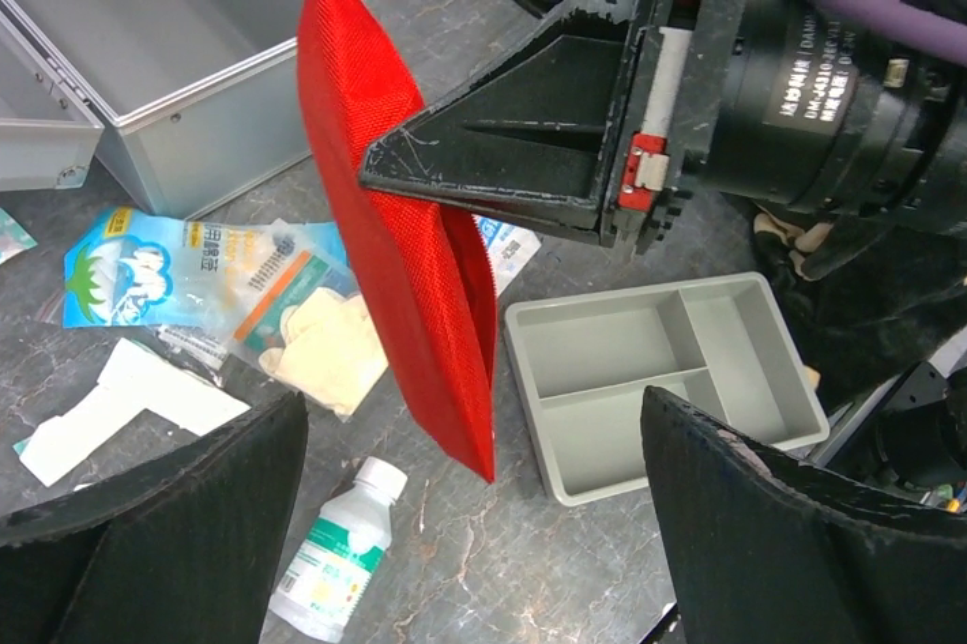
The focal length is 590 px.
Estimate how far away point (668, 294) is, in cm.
46.8
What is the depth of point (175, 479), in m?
0.088
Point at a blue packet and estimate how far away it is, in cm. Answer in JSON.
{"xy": [192, 266], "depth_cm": 37.9}
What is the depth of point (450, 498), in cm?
39.3
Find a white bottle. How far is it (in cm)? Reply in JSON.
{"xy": [335, 552], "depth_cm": 32.3}
